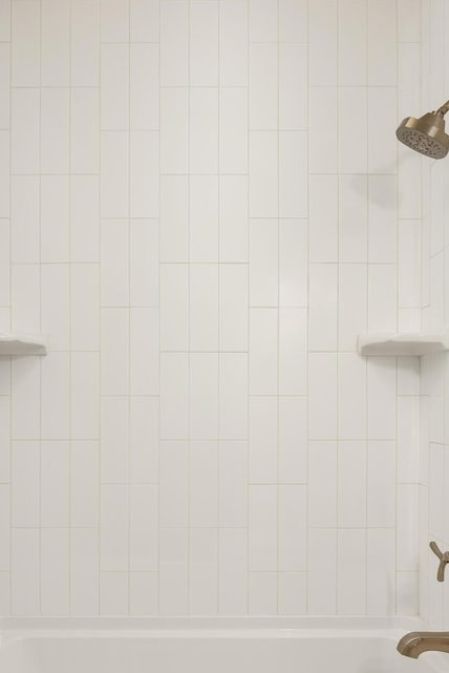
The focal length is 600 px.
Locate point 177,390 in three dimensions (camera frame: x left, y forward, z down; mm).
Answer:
(136, 1736, 158)

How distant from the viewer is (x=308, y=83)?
1.84 metres

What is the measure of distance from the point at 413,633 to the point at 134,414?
0.92m

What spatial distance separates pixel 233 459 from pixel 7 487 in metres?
0.66

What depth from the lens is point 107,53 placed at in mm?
1827

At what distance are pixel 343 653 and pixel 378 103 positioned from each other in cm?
158

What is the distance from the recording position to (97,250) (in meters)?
1.77

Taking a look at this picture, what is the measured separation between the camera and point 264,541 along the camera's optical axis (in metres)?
1.70

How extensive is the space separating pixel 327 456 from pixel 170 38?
129cm

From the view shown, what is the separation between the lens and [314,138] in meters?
1.82

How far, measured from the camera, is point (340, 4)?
186 cm

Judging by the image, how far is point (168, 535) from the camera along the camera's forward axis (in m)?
1.69

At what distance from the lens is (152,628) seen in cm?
166

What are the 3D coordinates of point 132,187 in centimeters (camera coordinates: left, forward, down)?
(27, 179, -43)

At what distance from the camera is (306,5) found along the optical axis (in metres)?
1.86

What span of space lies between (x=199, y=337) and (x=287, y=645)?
0.91 m

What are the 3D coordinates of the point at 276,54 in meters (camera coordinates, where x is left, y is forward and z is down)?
(-0.15, 1.84, -0.81)

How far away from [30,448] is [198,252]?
0.75 meters
